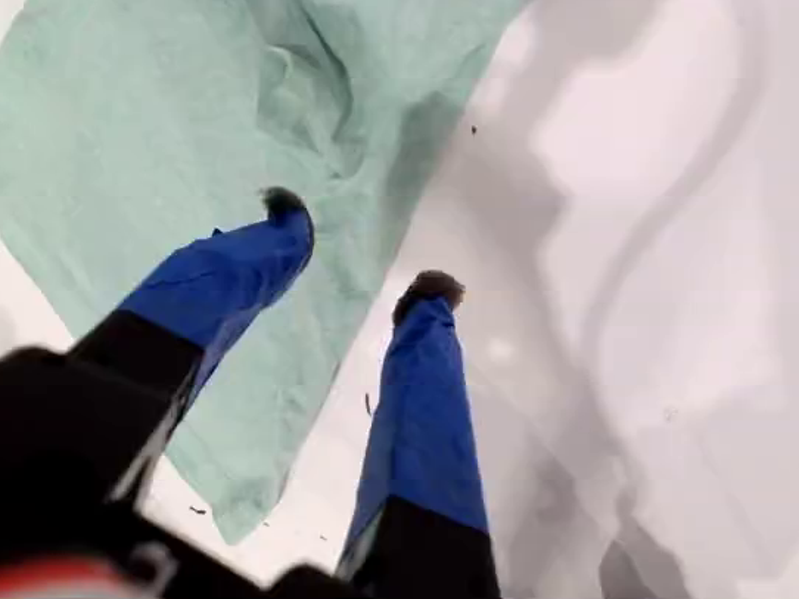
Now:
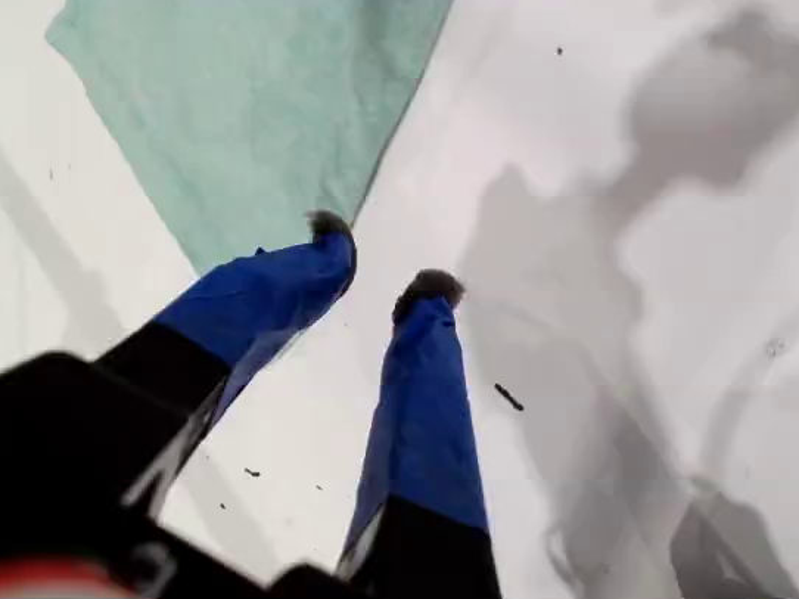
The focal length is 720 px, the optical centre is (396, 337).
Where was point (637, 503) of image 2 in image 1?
[562, 536]
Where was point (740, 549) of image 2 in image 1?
[650, 575]
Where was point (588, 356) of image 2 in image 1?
[516, 408]
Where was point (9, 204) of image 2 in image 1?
out of view
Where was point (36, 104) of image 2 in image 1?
out of view
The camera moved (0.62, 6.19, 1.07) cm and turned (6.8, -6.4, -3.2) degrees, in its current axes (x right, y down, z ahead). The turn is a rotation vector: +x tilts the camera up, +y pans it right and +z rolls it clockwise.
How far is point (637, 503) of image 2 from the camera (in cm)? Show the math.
Match in image 1: (562, 536)
Lens distortion: small
Without the rotation = (562, 536) rotated by (-6.8, 6.4, 3.2) degrees = (644, 652)
Parallax in y = 652 − 503 = 149 px
Pixels from centre = 652 − 337 = 315 px
Depth = (focal length × move down − pixels from centre × move ahead) ÷ parallax = (720 × 6.19 − 315 × 1.07) ÷ 149 = (4456.8 − 337.05) ÷ 149 = 4119.75 ÷ 149 = 27.6 cm
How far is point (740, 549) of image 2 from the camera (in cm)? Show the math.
Match in image 1: (650, 575)
Lens distortion: small
Without the rotation = (650, 575) rotated by (-6.8, 6.4, 3.2) degrees = (743, 707)
Parallax in y = 707 − 549 = 158 px
Pixels from centre = 707 − 337 = 370 px
Depth = (focal length × move down − pixels from centre × move ahead) ÷ parallax = (720 × 6.19 − 370 × 1.07) ÷ 158 = (4456.8 − 395.9) ÷ 158 = 4060.9 ÷ 158 = 25.7 cm
